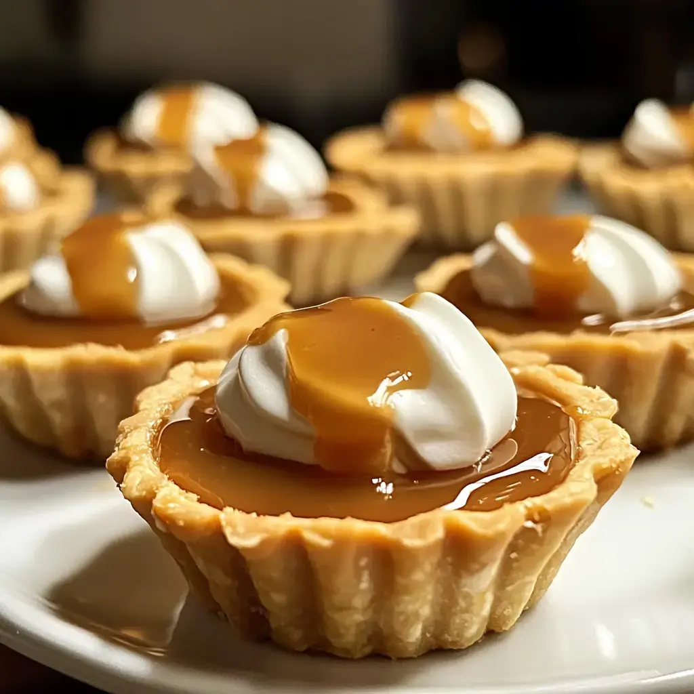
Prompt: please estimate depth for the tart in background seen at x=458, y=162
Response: 403 millimetres

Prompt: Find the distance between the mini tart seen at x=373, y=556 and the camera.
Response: 203 millimetres

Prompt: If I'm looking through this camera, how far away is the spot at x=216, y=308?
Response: 292 millimetres

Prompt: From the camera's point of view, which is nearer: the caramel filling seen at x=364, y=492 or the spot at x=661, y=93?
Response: the caramel filling seen at x=364, y=492

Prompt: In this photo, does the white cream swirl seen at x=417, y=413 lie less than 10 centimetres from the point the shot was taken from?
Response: no

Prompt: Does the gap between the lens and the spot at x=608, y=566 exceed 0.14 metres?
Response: yes

